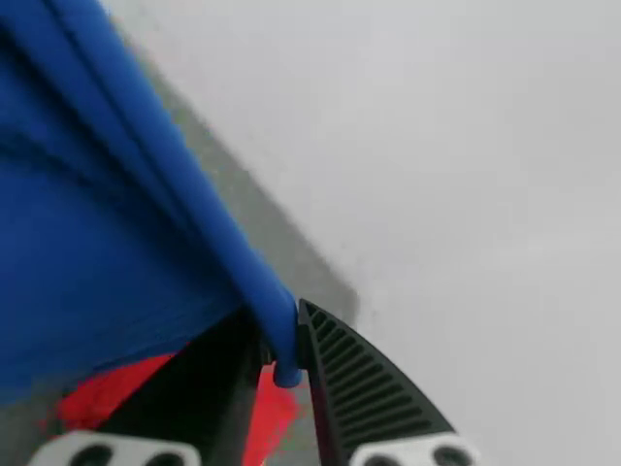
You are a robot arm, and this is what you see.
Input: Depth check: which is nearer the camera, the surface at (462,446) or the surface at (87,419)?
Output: surface at (462,446)
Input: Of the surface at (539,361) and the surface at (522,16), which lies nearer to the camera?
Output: surface at (522,16)
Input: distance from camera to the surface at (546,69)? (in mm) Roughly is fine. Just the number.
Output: 493
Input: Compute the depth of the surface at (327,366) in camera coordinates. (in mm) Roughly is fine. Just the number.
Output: 101
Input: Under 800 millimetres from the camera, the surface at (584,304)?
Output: Yes.
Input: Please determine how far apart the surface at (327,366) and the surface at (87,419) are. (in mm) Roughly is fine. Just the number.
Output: 303
